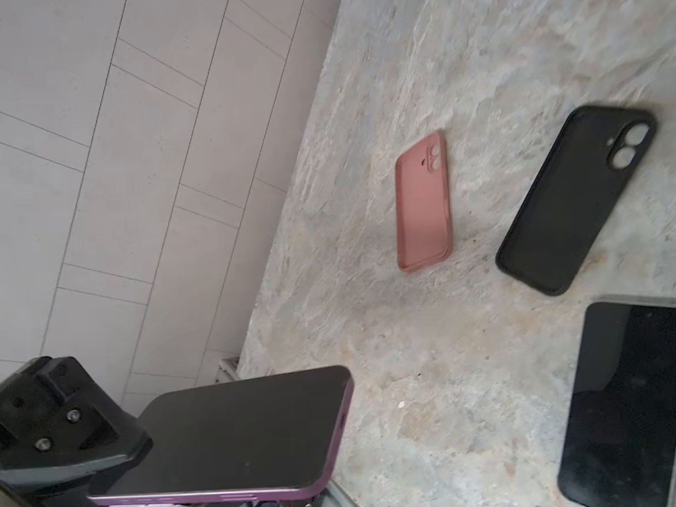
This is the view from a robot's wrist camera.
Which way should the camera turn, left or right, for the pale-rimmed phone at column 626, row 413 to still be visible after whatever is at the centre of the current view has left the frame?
right
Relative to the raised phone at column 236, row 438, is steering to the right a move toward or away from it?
away from
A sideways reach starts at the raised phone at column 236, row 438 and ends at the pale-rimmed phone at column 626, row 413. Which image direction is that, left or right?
right
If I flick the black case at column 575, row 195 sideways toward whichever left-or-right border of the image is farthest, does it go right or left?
left
